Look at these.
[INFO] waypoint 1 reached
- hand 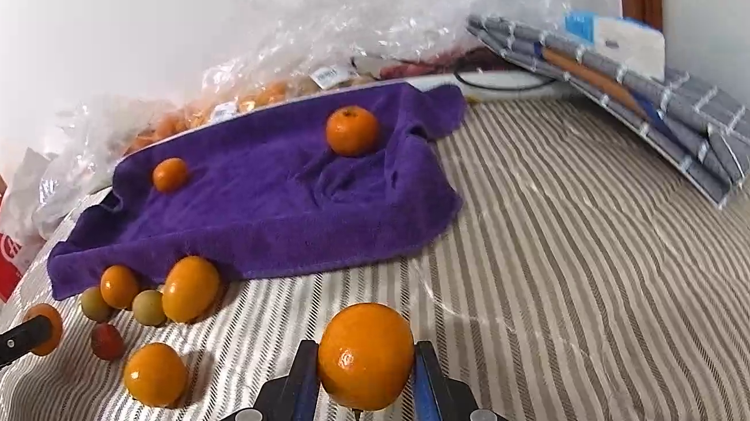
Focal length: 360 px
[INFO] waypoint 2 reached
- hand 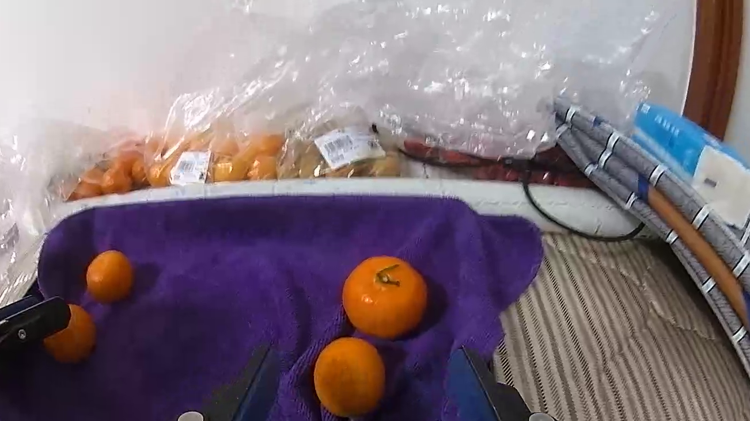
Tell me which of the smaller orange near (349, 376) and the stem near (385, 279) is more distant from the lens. stem
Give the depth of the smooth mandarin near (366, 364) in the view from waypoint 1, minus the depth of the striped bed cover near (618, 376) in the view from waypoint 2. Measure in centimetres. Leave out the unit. -5.4
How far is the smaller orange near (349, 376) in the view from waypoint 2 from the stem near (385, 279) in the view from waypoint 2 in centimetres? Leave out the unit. 5.0
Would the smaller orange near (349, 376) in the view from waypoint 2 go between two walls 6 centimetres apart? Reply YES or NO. YES
